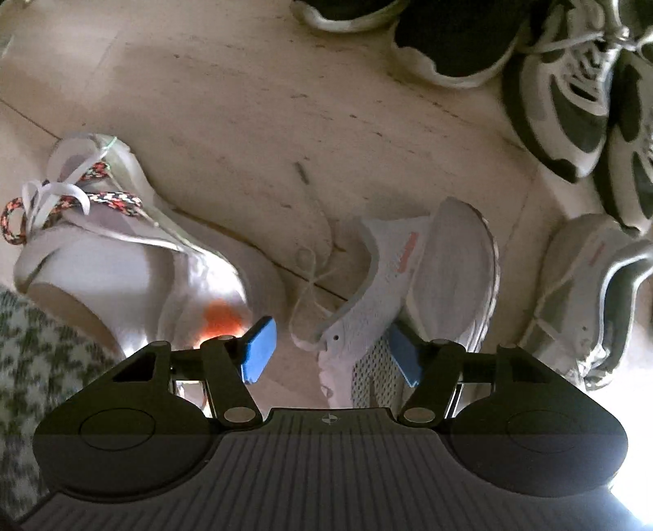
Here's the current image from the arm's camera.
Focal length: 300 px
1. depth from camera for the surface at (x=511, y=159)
Roughly 0.200 meters
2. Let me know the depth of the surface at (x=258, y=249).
Roughly 0.206 meters
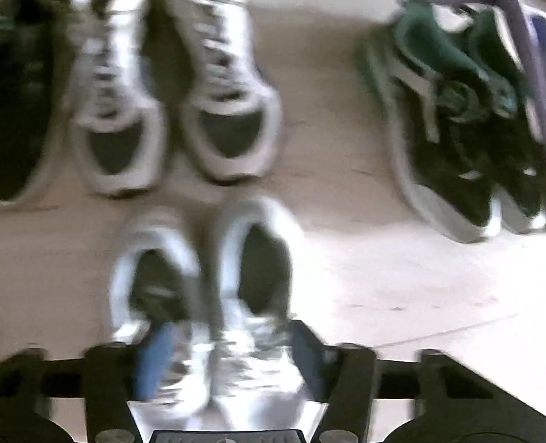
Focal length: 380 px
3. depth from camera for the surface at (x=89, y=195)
Roughly 0.325 meters
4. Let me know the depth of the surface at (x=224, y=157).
Roughly 0.316 meters
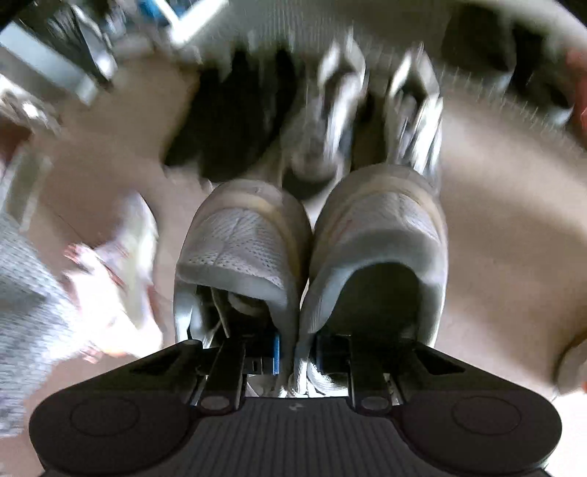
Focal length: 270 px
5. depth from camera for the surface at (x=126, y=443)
Roughly 0.036 meters
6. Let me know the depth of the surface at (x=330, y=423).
Roughly 0.049 meters
